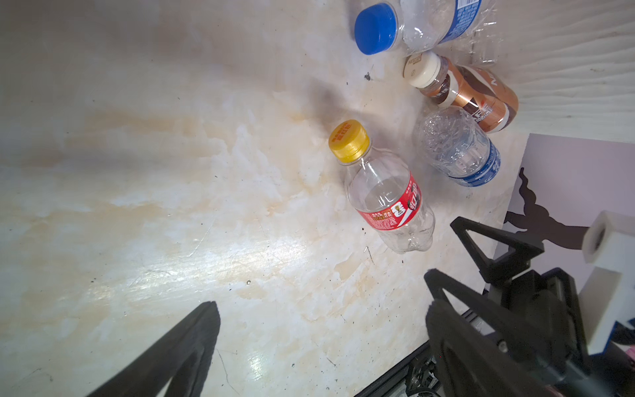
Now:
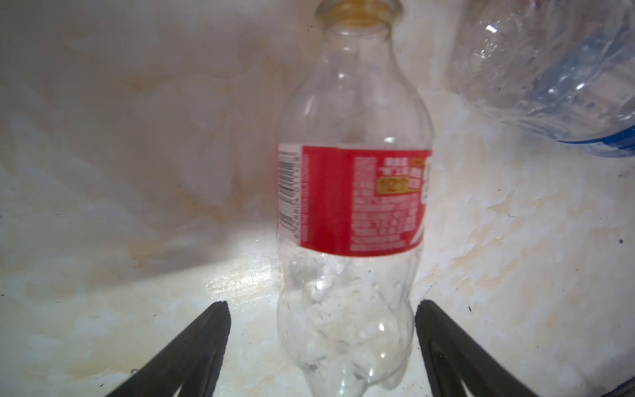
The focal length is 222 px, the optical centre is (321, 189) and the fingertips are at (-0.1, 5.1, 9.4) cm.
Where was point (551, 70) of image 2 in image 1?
[452, 149]
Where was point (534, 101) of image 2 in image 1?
[445, 159]
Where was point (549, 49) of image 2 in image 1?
[452, 140]
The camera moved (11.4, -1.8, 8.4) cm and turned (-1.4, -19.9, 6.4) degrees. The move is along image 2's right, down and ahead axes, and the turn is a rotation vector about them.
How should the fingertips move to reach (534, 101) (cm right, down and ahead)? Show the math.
Same point in image 1: (445, 159)
Lens distortion: small, but non-square pixels can throw off triangulation
Depth ≈ 10.7 cm
Right of the camera ≈ 10.3 cm
Down from the camera ≈ -4.0 cm
Offset = (right, down, depth) - fingertips = (10.3, -4.0, 10.7) - (-0.1, 5.1, 9.4) = (10.4, -9.1, 1.3) cm
Would the fingertips close on that exact spot? no
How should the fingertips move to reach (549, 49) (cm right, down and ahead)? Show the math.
Same point in image 1: (452, 140)
Lens distortion: small
Corrected for the turn = (452, 140) rotated by (1.4, 19.9, -6.4) degrees = (581, 91)
Shift in y = 91 - 49 = 42 px
Pixels from centre = 91 - 189 = -98 px
Depth = (focal length · move down - pixels from centre · move ahead) / shift = (222 · (-1.8) - (-98) · 8.4) / 42 = (-399.6 - (-823.2)) / 42 = 423.6 / 42 = 10.1 cm
Right of the camera ≈ 10.5 cm
Down from the camera ≈ -5.9 cm
Offset = (right, down, depth) - fingertips = (10.5, -5.9, 10.1) - (-0.1, 5.1, 9.4) = (10.6, -11.0, 0.7) cm
Would the fingertips close on that exact spot? no
